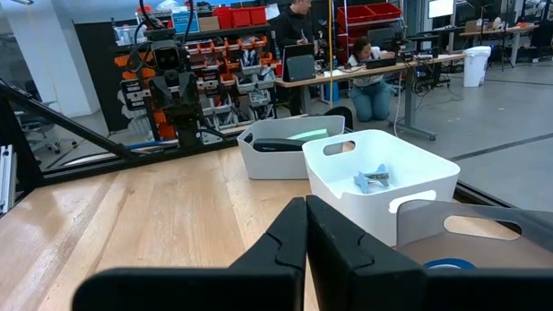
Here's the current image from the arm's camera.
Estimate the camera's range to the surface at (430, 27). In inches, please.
182 inches
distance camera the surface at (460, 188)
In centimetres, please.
40 centimetres
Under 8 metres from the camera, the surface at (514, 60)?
yep
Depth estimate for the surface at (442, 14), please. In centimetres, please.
445 centimetres
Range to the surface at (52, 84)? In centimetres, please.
426 centimetres
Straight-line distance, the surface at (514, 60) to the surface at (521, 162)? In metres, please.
4.17 metres
